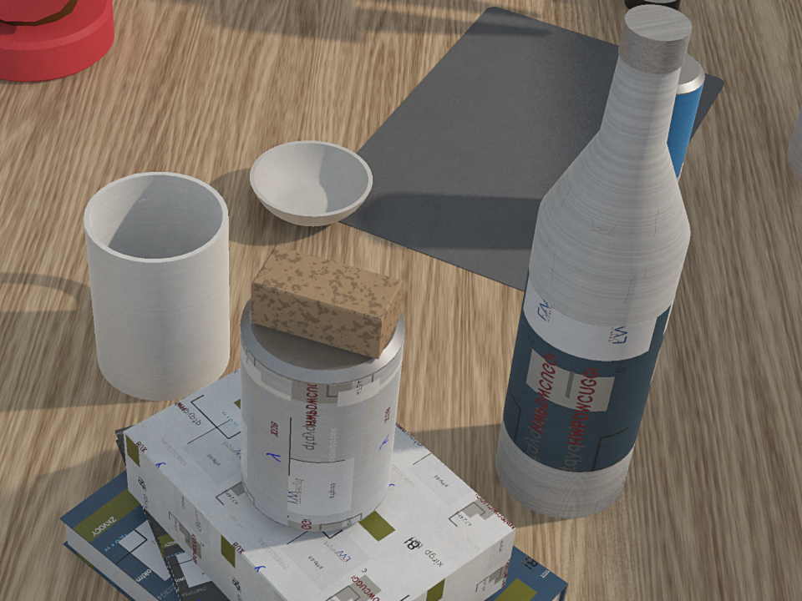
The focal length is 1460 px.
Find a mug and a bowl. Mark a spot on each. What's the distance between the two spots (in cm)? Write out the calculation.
Mug: at (159, 300), depth ≈ 81.0 cm
Bowl: at (311, 182), depth ≈ 102.1 cm
Gap in the image plane ≈ 10.9 cm
Depth gap = 102.1 - 81.0 = 21.1 cm
Distance = √(gap in the image plane² + depth gap²) = √(10.9² + 21.1²) = 23.7 cm
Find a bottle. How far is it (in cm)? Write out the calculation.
Pixel: (600, 289)
Opposite edges: (533, 242), (678, 279)
Apparent size = √((678 - 533)² + (279 - 242)²) = 150 px
Actual size ≈ 7.4 cm
Distance from the camera = focal length · actual size / apparent size = 1460 · 7.4 / 150 = 72.0 cm
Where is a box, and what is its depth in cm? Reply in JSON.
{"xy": [281, 563], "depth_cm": 68.6}
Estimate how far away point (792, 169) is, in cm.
108.1
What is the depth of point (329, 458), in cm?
66.1
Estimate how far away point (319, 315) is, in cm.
62.8
